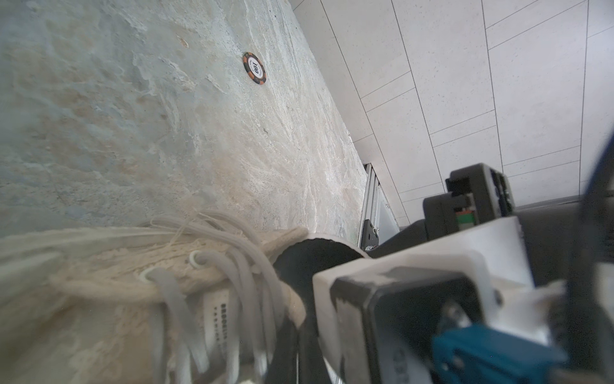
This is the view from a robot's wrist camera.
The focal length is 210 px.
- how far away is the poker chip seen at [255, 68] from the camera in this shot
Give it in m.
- 0.290 metres.
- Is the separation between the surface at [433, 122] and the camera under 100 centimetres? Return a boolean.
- True
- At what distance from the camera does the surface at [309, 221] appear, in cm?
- 32.0 centimetres.
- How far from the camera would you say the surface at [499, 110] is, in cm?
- 49.5 centimetres.
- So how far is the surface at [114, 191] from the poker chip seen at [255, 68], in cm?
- 22.9 centimetres.
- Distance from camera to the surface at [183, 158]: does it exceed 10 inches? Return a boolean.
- False
